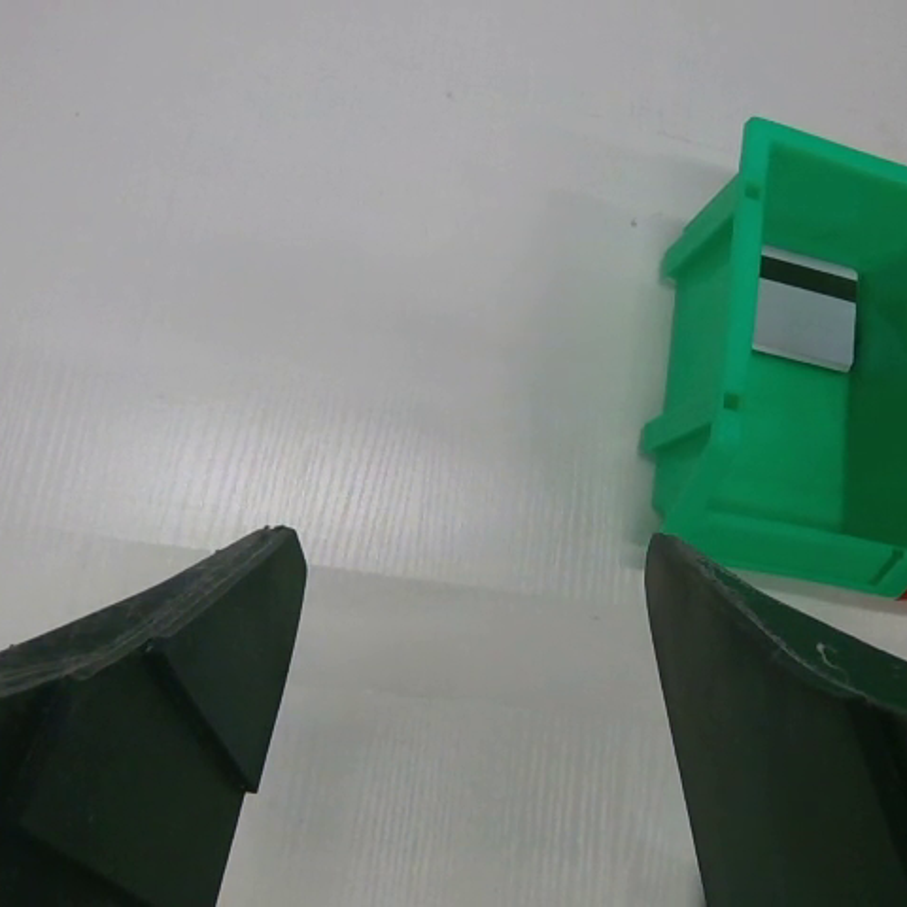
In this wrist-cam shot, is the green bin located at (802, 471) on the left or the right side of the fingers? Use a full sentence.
Relative to my fingers, the green bin is on my right.

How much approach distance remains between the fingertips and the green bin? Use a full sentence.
Depth-wise, along the approach, the green bin lies in front of the fingers by 6 inches.

